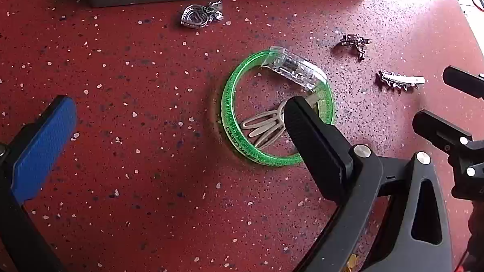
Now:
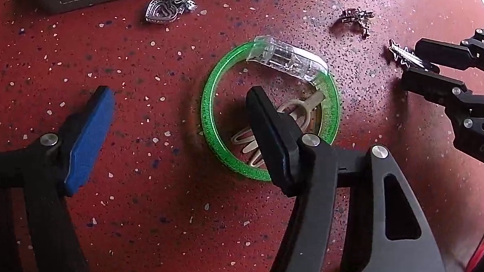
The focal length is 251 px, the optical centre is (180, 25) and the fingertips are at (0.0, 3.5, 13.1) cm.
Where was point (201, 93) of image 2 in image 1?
[222, 88]
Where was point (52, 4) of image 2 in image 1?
out of view
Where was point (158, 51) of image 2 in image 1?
[188, 50]
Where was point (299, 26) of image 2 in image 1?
[305, 44]
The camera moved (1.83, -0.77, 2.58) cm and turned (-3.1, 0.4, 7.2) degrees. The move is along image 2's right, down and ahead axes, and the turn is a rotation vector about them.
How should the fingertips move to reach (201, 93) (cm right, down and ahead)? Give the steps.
Match in image 1: (222, 88)
Lens distortion: small
Corrected for the turn = (222, 88) rotated by (3.1, -0.4, -7.2) degrees = (226, 68)
Shift in x = 226 - 201 = 25 px
Pixels from centre = 226 - 180 = 46 px
Depth = (focal length * move right - pixels from centre * move ahead) / shift = (251 * 1.83 - 46 * 2.58) / 25 = (459.33 - 118.68) / 25 = 340.65 / 25 = 13.6 cm
Right of the camera = (x - centre x) * depth / focal length = (201 - 180) * 13.6 / 251 = 1.1 cm
Down from the camera = (y - centre y) * depth / focal length = (93 - 25) * 13.6 / 251 = 3.7 cm
Offset = (right, down, depth) - fingertips = (1.1, 3.7, 13.6) - (0.0, 3.5, 13.1) = (1.1, 0.2, 0.5) cm
Would the fingertips close on that exact spot? yes
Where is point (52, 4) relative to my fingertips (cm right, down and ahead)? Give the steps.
Match in image 1: out of view, so can't triangulate
Estimated depth ≈ 14.2 cm
Right of the camera ≈ -8.0 cm
Down from the camera ≈ -1.3 cm
Offset = (right, down, depth) - fingertips = (-8.0, -1.3, 14.2) - (0.0, 3.5, 13.1) = (-8.0, -4.8, 1.1) cm
Would the fingertips close on that exact spot? no
